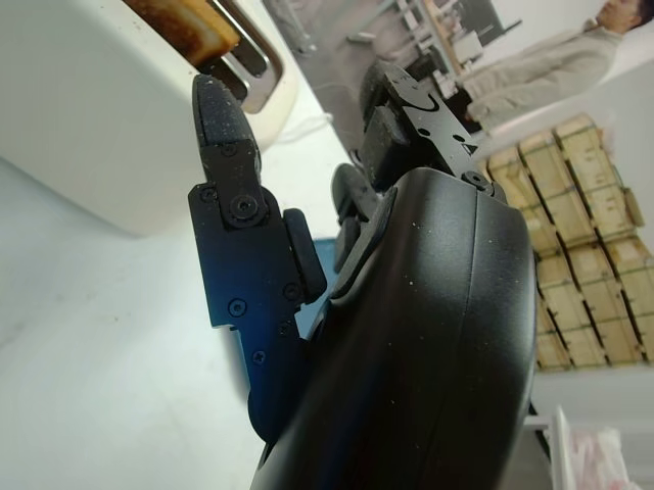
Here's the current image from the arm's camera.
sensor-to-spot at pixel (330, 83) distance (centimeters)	221
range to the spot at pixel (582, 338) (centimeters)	282
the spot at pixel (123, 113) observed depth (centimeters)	16
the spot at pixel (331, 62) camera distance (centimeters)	226
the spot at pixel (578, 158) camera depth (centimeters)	264
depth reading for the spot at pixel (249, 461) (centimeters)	27
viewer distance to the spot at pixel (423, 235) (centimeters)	7
